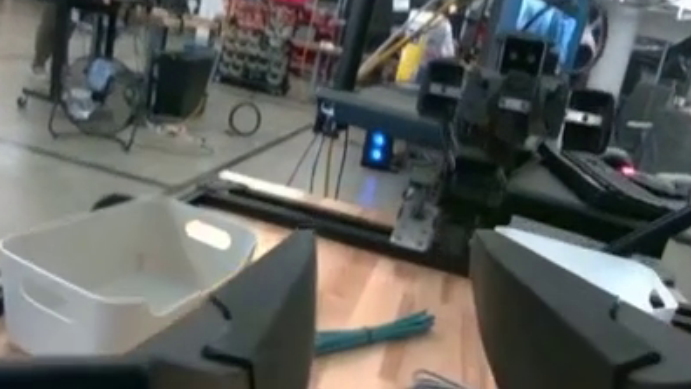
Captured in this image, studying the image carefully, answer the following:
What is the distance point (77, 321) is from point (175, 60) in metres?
3.371

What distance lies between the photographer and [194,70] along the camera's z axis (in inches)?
142.69

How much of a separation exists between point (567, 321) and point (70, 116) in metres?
3.636

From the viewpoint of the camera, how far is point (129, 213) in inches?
22.24

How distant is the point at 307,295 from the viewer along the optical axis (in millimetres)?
90

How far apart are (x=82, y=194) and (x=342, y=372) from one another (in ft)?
7.437

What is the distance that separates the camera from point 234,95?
432.1 cm

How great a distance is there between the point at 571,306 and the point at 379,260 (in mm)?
581

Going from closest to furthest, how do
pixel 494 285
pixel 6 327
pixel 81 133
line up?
pixel 494 285, pixel 6 327, pixel 81 133

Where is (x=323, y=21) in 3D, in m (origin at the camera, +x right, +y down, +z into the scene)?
(-0.174, -1.370, 4.390)

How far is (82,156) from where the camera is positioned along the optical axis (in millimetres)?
2779

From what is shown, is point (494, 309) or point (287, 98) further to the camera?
point (287, 98)

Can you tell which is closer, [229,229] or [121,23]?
[229,229]

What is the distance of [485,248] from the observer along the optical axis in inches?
3.89

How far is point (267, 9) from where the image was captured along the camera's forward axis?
4.346 meters

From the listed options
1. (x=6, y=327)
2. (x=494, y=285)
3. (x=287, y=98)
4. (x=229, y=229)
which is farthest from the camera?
(x=287, y=98)

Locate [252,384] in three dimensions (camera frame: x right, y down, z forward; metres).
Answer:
(-0.010, 0.020, 0.062)

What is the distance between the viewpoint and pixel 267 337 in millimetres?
67

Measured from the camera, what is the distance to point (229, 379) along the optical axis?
0.187ft

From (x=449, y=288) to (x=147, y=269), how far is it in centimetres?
31.7

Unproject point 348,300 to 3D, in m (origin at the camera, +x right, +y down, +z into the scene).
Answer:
(0.002, 0.104, 0.565)

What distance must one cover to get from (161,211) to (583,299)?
1.830ft

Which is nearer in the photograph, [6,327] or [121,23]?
[6,327]
